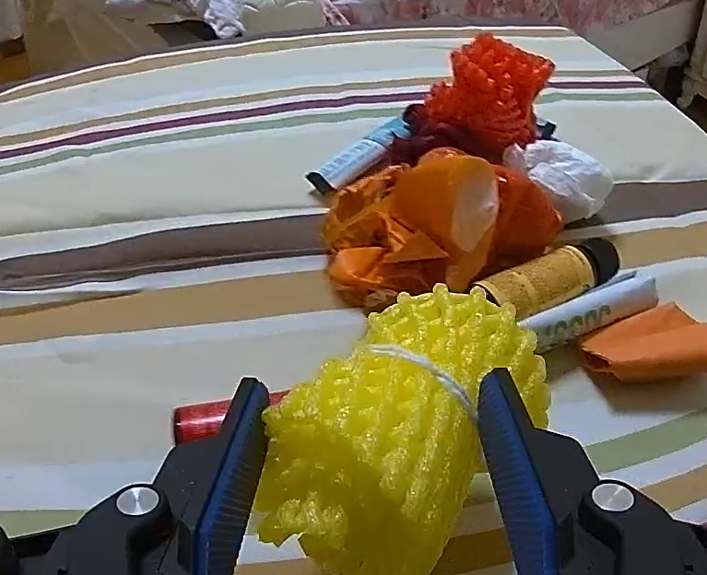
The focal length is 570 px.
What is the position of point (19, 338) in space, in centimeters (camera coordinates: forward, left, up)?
(20.9, 14.1, -2.3)

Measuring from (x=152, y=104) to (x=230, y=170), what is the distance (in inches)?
4.45

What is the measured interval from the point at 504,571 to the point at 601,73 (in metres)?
0.37

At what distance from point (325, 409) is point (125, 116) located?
0.31 m

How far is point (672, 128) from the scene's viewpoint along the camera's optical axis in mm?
318

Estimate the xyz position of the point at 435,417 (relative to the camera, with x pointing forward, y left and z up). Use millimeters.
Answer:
(112, -16, -26)

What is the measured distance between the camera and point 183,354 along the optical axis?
0.675 ft

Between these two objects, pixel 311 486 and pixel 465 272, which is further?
pixel 465 272

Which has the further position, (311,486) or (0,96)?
(0,96)

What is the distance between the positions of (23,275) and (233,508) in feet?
0.68

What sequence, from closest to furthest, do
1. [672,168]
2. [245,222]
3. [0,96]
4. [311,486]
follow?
1. [311,486]
2. [245,222]
3. [672,168]
4. [0,96]

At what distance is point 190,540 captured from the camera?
0.07 m

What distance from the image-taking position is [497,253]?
207 mm

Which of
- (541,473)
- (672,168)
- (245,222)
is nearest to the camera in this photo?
(541,473)

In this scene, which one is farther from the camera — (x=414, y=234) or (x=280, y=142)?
(x=280, y=142)

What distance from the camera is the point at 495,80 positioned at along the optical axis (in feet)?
0.80

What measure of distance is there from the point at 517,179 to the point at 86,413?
17.9cm

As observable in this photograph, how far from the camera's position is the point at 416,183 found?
7.15 inches

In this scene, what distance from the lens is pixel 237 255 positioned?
9.61 inches

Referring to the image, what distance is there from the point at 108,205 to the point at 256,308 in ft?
0.38

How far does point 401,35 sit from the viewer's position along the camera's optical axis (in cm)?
43.1

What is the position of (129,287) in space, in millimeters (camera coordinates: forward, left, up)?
(230, 96, -1)

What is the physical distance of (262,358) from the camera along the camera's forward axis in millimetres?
204
